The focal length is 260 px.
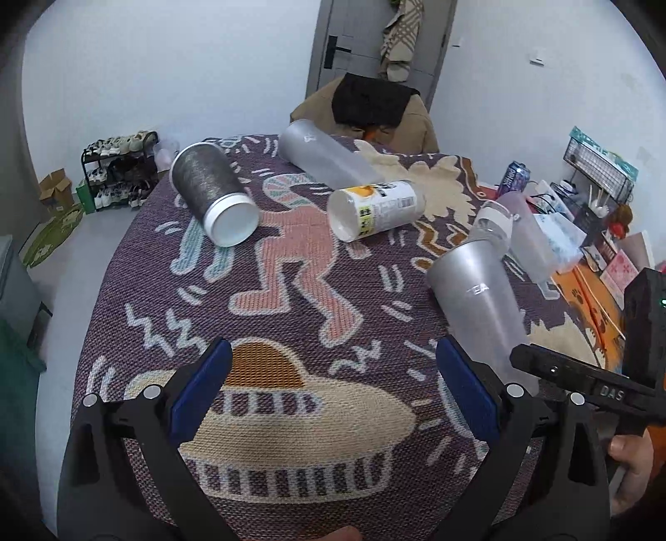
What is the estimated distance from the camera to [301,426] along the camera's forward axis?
6.28 inches

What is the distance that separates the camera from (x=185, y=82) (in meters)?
1.100

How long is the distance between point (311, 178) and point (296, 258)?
7.88 inches

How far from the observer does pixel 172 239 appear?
0.858 ft

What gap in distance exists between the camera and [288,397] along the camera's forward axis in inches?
6.85

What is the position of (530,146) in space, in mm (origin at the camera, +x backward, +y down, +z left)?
(-802, -543, -890)

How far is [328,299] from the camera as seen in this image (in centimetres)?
24.7

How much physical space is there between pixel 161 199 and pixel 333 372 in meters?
0.321

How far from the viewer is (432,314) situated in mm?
254

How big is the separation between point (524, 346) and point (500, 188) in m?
0.543

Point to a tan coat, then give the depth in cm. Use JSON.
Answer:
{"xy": [415, 129], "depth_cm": 79.0}

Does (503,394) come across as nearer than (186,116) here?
Yes

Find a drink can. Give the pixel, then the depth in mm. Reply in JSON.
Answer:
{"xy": [514, 177], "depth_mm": 477}

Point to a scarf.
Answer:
(401, 38)

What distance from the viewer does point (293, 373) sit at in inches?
7.45

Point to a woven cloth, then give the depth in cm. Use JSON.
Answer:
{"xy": [291, 266], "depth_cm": 27.1}

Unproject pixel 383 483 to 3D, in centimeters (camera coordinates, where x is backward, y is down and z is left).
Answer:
(-13.5, 15.9, -3.8)

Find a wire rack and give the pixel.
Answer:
[599,162]

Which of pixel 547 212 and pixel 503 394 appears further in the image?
pixel 547 212

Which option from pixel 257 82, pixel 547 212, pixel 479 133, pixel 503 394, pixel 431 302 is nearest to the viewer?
pixel 503 394

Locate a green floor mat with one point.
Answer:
[54, 233]

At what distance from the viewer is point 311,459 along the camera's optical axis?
144 millimetres

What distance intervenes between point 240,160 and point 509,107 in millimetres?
1282
